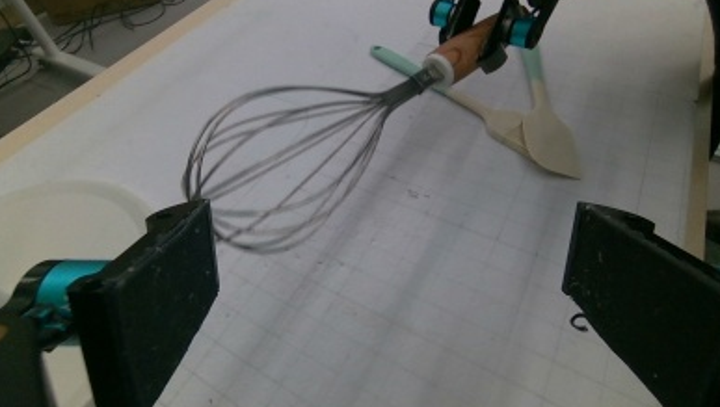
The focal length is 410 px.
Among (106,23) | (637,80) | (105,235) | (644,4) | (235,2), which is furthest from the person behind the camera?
(106,23)

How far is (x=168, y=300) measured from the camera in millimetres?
71

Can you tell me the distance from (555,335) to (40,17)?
8.558ft

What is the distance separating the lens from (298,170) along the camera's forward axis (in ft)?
1.016

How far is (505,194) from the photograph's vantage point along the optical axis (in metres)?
0.280

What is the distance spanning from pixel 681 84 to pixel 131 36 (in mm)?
2056

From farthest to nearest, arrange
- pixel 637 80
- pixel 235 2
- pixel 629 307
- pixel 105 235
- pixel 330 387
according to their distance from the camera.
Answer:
pixel 235 2, pixel 637 80, pixel 105 235, pixel 330 387, pixel 629 307

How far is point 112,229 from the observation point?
27.4 centimetres

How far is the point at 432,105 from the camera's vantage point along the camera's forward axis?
34.6cm

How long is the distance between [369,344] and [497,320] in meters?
0.072

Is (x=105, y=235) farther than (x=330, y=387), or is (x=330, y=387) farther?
(x=105, y=235)

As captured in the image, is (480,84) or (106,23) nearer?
(480,84)

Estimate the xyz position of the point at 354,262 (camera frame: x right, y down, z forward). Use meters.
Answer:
(-0.004, 0.037, 0.255)

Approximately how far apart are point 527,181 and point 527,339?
115 mm

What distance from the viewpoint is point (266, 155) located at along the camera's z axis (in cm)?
32.2

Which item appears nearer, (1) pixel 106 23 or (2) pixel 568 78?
(2) pixel 568 78

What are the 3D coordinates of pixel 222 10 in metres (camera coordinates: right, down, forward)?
(-0.172, -0.242, 0.494)

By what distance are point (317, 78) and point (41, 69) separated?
189.8cm

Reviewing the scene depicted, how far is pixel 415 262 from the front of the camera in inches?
9.90

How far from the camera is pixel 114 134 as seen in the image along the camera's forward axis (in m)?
0.355

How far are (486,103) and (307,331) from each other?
0.778 ft

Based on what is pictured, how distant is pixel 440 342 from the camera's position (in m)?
0.220

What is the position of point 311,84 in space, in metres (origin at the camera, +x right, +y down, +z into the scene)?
(-0.046, -0.112, 0.378)
